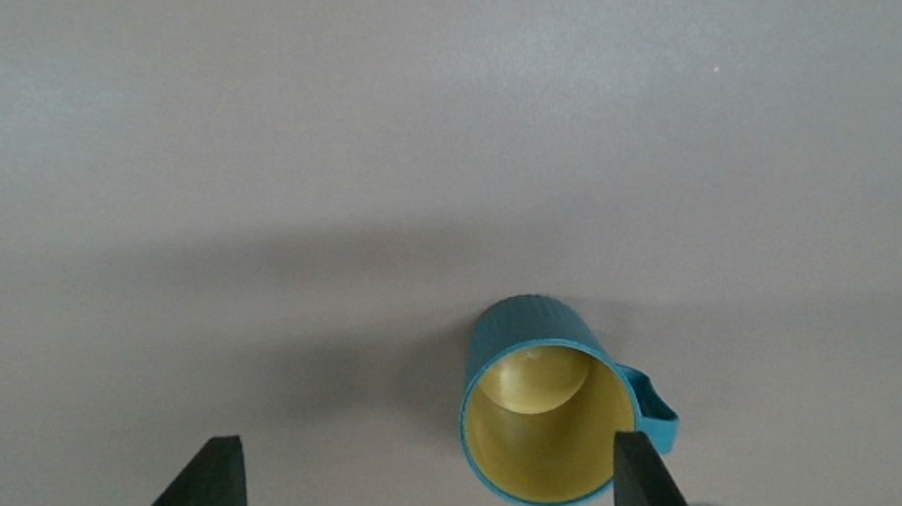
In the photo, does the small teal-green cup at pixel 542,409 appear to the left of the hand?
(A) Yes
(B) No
(B)

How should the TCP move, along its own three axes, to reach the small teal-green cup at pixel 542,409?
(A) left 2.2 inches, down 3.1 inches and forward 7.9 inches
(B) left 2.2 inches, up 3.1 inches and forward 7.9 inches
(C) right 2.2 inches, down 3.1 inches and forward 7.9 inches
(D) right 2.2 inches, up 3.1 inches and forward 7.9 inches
(C)

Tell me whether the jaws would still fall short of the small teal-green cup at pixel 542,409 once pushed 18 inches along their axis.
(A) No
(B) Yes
(A)

